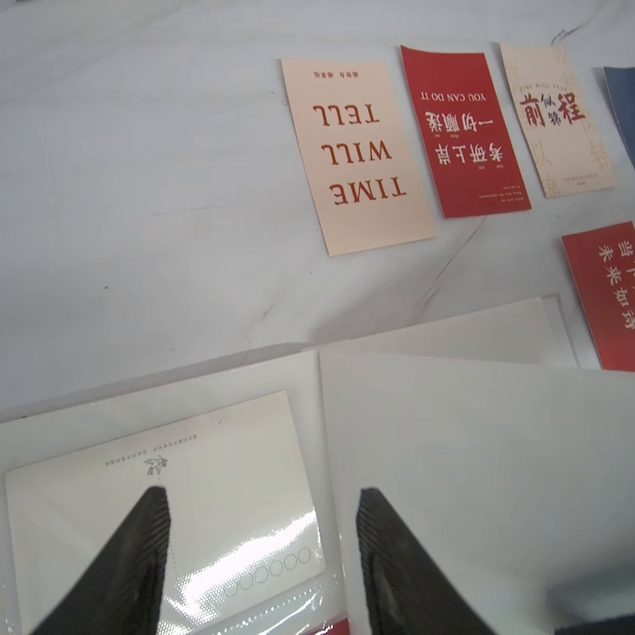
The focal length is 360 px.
By how much, and which way, is the red card seen at (466, 142) off to the side of the gripper?
Options: right 16 cm | left 16 cm
right 16 cm

Would the gripper still be short of the red card seen at (466, 142) after advancing 10 cm in the direction it points?
Options: No | Yes
Yes

